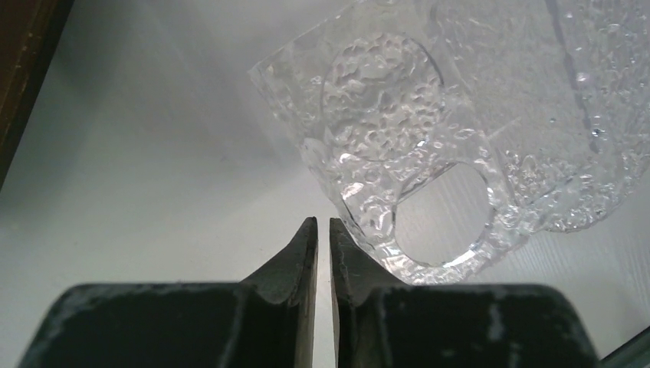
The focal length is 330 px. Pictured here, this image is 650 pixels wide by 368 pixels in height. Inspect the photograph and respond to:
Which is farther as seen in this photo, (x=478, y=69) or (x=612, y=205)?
(x=612, y=205)

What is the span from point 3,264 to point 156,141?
92 mm

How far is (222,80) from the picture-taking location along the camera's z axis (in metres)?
0.16

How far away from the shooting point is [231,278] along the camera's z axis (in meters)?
0.18

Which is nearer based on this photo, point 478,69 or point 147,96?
point 147,96

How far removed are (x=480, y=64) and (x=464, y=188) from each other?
0.235 ft

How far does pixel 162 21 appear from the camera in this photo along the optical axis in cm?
14.5

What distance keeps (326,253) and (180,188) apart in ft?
0.28

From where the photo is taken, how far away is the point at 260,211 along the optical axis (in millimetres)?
176

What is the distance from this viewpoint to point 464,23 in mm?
174

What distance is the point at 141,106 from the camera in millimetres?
151

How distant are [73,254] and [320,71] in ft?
0.50

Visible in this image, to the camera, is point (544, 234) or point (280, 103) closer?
point (280, 103)

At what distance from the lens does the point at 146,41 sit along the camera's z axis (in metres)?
0.15

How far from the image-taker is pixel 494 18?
178 mm

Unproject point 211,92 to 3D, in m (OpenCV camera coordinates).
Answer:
(-0.055, -0.044, 0.157)

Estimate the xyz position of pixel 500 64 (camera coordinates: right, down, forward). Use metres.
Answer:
(0.098, -0.068, 0.184)
